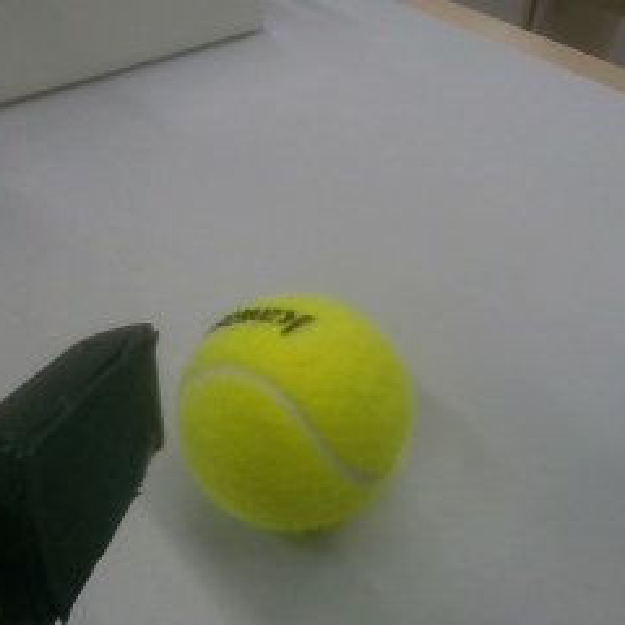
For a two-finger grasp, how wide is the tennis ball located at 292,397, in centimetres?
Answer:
about 6.1 cm
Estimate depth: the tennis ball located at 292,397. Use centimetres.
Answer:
about 13.7 cm
